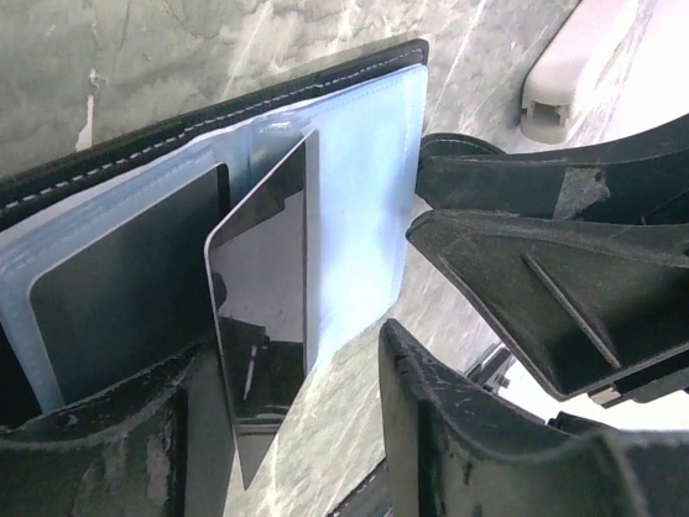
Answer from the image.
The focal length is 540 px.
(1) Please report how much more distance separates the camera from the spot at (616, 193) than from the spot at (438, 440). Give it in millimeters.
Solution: 122
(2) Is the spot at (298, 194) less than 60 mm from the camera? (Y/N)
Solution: N
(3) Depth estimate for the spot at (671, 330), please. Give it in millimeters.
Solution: 165
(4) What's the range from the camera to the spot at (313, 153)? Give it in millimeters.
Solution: 138
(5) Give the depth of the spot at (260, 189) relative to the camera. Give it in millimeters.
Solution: 125
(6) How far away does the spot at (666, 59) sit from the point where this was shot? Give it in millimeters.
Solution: 586
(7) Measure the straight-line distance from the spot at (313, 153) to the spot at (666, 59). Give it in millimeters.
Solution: 603
